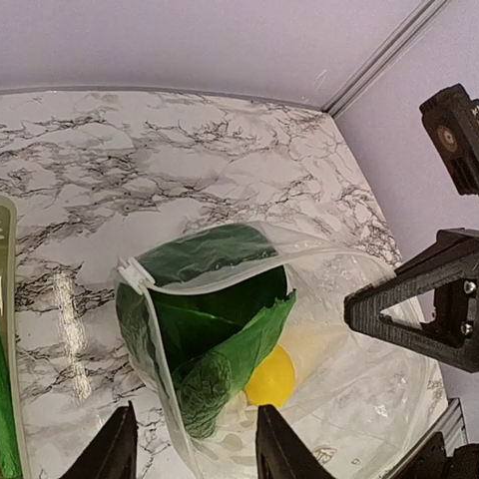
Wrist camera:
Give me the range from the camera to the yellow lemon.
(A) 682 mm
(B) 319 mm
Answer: (B)
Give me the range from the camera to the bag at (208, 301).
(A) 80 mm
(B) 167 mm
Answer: (B)
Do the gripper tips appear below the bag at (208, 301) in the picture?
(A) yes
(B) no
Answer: (A)
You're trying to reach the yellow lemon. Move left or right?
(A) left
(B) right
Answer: (B)
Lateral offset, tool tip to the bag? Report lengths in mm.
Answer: 6 mm to the right
